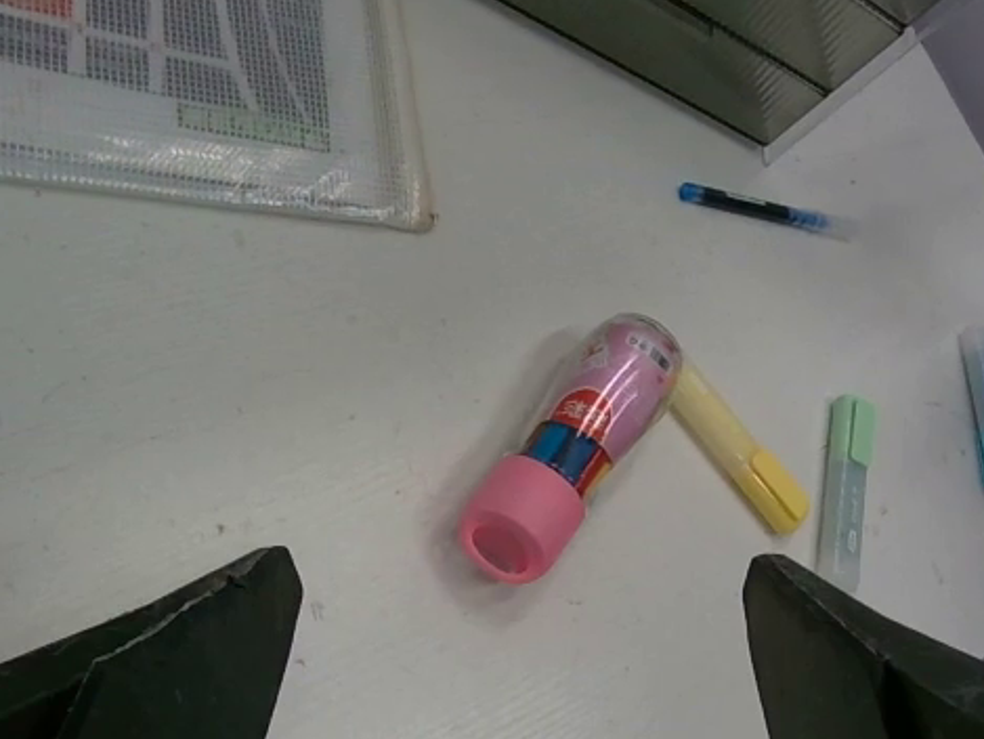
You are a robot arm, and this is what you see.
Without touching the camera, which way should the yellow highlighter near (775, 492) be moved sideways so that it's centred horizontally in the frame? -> left
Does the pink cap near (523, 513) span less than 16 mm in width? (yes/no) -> no
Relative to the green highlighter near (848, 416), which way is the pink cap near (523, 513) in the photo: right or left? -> left
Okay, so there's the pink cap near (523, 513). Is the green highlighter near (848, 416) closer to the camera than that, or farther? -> farther
